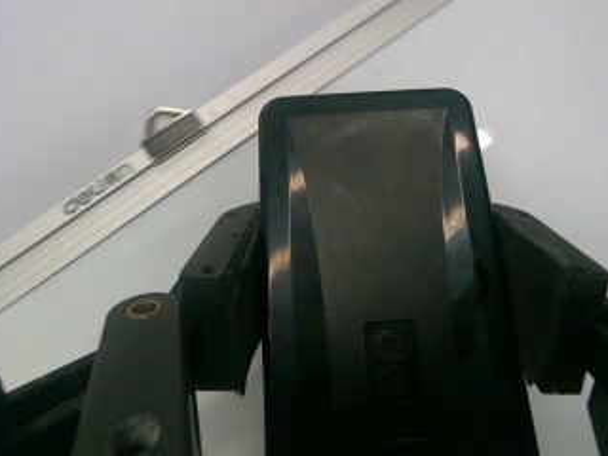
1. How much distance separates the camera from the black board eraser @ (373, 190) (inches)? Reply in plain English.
From the look of it, the black board eraser @ (373, 190) is 3.1 in from the camera.
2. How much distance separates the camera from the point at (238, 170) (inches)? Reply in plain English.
From the look of it, the point at (238, 170) is 4.9 in from the camera.
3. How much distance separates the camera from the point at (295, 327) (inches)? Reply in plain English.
From the look of it, the point at (295, 327) is 2.8 in from the camera.
